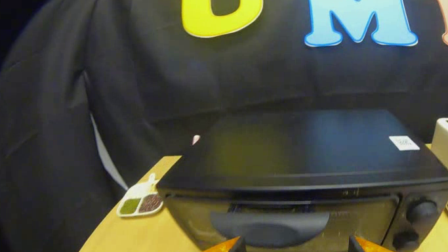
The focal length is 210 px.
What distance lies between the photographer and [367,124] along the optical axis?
24.8cm

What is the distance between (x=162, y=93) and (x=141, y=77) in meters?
0.123

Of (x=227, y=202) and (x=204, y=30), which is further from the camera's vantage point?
(x=204, y=30)

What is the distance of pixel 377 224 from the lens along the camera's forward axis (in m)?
0.146

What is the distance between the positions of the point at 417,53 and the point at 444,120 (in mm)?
315

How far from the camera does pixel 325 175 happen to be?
16.8 cm

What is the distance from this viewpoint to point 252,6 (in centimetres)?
54.7

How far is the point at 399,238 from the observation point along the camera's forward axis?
13.9 centimetres

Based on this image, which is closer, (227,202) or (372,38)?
(227,202)

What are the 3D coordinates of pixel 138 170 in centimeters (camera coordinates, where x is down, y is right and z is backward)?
(20.1, -40.1, -88.1)

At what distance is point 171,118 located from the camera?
74.8 cm

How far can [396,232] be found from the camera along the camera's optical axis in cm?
14.0

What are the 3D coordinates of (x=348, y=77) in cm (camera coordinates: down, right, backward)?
(-17.3, 34.0, -52.1)

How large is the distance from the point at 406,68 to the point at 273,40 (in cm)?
41.6

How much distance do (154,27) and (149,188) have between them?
24.00 inches

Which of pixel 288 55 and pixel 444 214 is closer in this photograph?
pixel 444 214

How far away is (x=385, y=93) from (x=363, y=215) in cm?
53.2

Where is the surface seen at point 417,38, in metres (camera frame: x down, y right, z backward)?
(-0.353, 0.532, -0.387)

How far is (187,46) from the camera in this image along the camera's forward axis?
0.649 metres

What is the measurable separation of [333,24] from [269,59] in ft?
0.733

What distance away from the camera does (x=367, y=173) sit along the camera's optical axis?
0.152m
